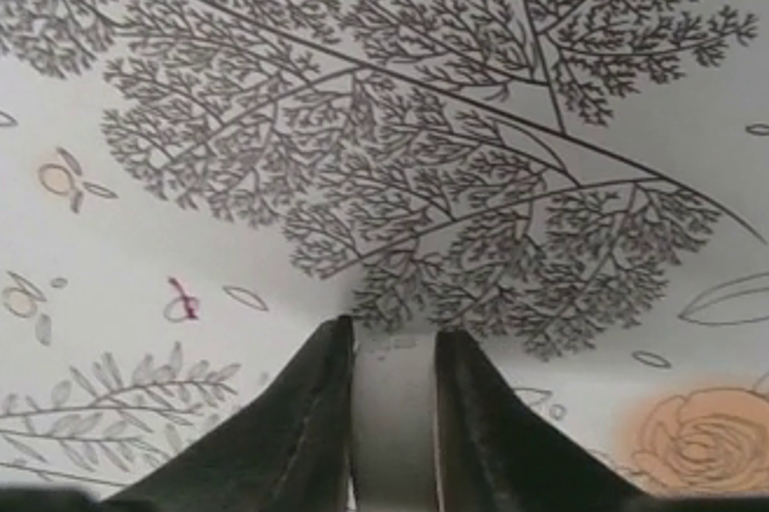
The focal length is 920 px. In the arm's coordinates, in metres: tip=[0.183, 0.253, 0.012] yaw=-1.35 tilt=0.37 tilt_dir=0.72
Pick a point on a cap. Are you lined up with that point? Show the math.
Cap: pixel (393, 429)
Going straight down, the gripper lands at: (393, 343)
Error right in the image ≈ 0.003 m
Error up in the image ≈ -0.005 m
Image right, in the arm's axes = (cos(yaw), sin(yaw)) = (cos(-1.35), sin(-1.35)) = (0.219, -0.976)
Image up, in the arm's axes = (-sin(yaw), cos(yaw)) = (0.976, 0.219)
Move = error right × image right + error up × image up = 0.003 × (0.219, -0.976) + (-0.005) × (0.976, 0.219) = (-0.004, -0.004) m
Goal = tip + move = (0.183, 0.253) + (-0.004, -0.004) = (0.179, 0.249) m
Distance to move = √((-0.004)² + (-0.004)²) = 0.006 m
Lined up (within 0.02 m)? 0.006 < 0.02, so yes
